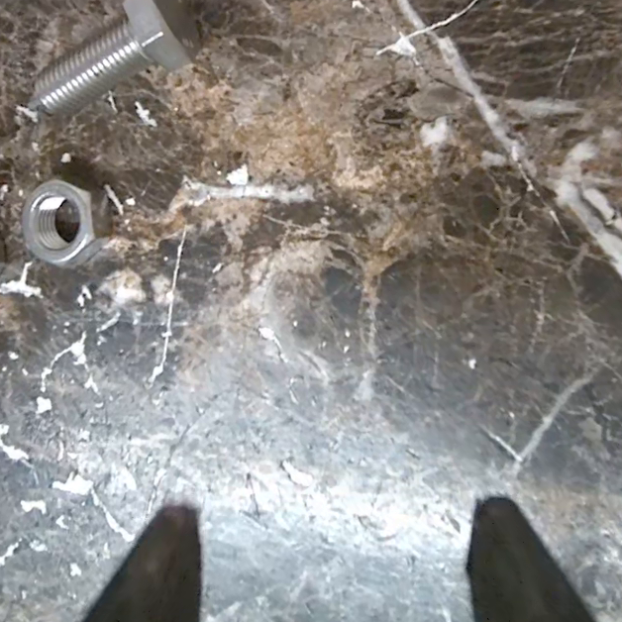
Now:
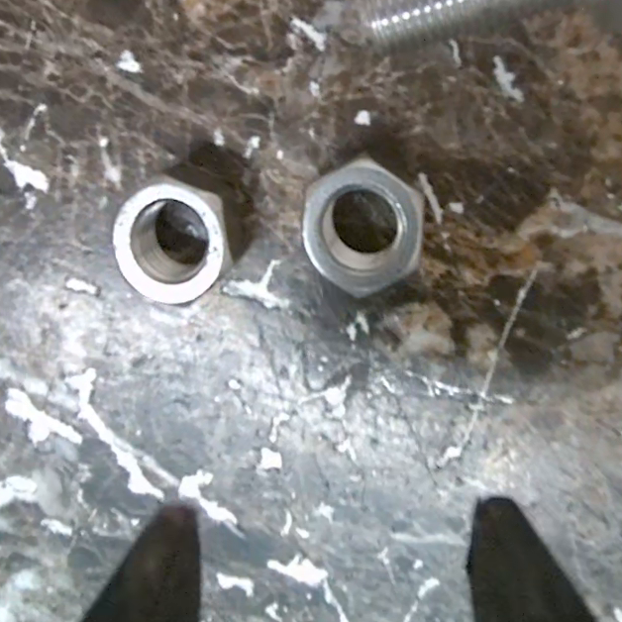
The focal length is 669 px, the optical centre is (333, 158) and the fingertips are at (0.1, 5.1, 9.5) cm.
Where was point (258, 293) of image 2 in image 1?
[20, 288]
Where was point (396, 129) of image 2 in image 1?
[86, 160]
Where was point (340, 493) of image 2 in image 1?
[92, 419]
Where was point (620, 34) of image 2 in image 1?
[203, 72]
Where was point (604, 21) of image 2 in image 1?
[182, 67]
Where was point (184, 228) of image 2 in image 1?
out of view
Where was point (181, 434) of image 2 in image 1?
out of view
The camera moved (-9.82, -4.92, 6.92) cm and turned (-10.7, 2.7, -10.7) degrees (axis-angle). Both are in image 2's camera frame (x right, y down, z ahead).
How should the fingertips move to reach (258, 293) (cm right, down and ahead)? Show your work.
Same point in image 1: (20, 288)
Lens distortion: small
With the camera's turn undone = (20, 288) rotated by (10.7, -2.7, 10.7) degrees = (-23, 100)
Shift in x = -23 − 258 = -281 px
Pixels from centre = -23 − 333 = -356 px
Depth = (focal length × move right − pixels from centre × move ahead) / shift = (669 × (-9.82) − (-356) × 6.92) / (-281) = (-6569.58 − (-2463.52)) / (-281) = -4106.06 / (-281) = 14.6 cm
Right of the camera ≈ -1.7 cm
Down from the camera ≈ 2.7 cm
Offset = (right, down, depth) − fingertips = (-1.7, 2.7, 14.6) − (0.1, 5.1, 9.5) = (-1.8, -2.4, 5.1) cm
Between the fingers? no
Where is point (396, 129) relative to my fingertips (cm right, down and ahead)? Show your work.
Same point in image 1: (86, 160)
Lens distortion: small
With the camera's turn undone = (86, 160) rotated by (10.7, -2.7, 10.7) degrees = (59, -18)
Shift in x = 59 − 396 = -337 px
Pixels from centre = 59 − 333 = -274 px
Depth = (focal length × move right − pixels from centre × move ahead) / shift = (669 × (-9.82) − (-274) × 6.92) / (-337) = (-6569.58 − (-1896.08)) / (-337) = -4673.5 / (-337) = 13.9 cm
Right of the camera = (x − centre x) × depth / focal length = (396 − 333) × 13.9 / 669 = 1.3 cm
Down from the camera = (y − centre y) × depth / focal length = (129 − 158) × 13.9 / 669 = -0.6 cm
Offset = (right, down, depth) − fingertips = (1.3, -0.6, 13.9) − (0.1, 5.1, 9.5) = (1.2, -5.7, 4.4) cm
Between the fingers? no
